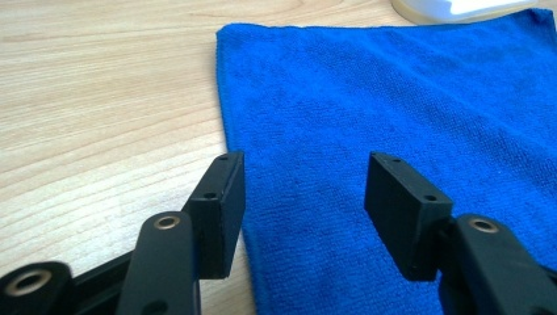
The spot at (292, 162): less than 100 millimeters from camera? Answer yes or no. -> No
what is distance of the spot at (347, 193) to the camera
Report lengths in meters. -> 0.149 meters
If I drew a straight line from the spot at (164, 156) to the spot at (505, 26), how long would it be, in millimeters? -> 311 millimeters
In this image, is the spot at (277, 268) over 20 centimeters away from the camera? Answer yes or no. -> No
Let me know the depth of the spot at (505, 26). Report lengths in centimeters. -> 25.8 centimeters
